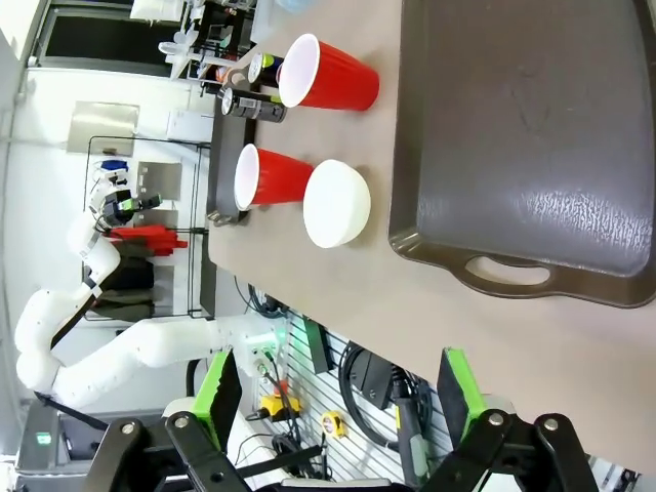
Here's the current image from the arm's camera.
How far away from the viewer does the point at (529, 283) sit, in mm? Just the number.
288

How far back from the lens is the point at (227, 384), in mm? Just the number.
118

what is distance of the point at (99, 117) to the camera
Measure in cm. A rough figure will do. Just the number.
352

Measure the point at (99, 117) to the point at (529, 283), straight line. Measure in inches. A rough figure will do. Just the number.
182

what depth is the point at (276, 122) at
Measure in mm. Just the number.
695

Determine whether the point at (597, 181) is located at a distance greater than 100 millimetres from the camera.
Yes.

